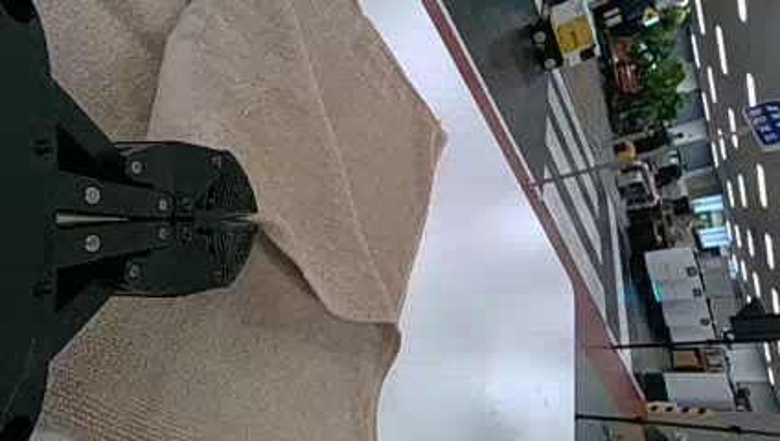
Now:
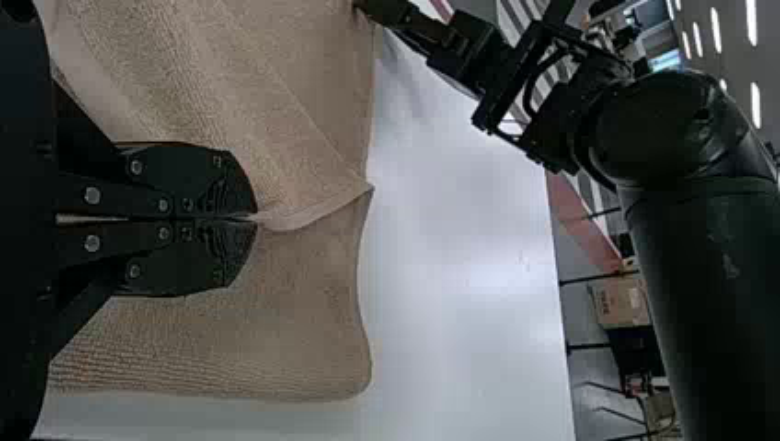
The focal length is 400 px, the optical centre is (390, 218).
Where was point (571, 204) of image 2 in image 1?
[595, 331]
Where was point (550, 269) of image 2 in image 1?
[570, 407]
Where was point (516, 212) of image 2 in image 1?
[542, 339]
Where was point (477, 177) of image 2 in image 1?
[509, 298]
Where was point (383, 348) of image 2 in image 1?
out of view
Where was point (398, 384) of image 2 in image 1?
out of view
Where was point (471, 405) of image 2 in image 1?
out of view
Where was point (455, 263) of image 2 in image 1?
[476, 385]
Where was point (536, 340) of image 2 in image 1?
out of view
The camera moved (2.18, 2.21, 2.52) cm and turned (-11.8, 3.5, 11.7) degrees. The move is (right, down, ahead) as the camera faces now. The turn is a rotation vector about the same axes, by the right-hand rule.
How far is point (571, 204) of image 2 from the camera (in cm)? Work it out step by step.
Match in image 1: (595, 331)
Lens distortion: small
Corrected for the turn = (595, 331) rotated by (11.8, -3.5, -11.7) degrees = (570, 206)
Parallax in y = 206 - 204 = 2 px, too small to triangulate
Depth by eye ≈ 488.6 cm
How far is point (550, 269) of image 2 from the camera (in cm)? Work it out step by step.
Match in image 1: (570, 407)
Lens distortion: small
Corrected for the turn = (570, 407) rotated by (11.8, -3.5, -11.7) degrees = (555, 277)
Parallax in y = 277 - 269 = 8 px, too small to triangulate
Depth by eye ≈ 72.9 cm
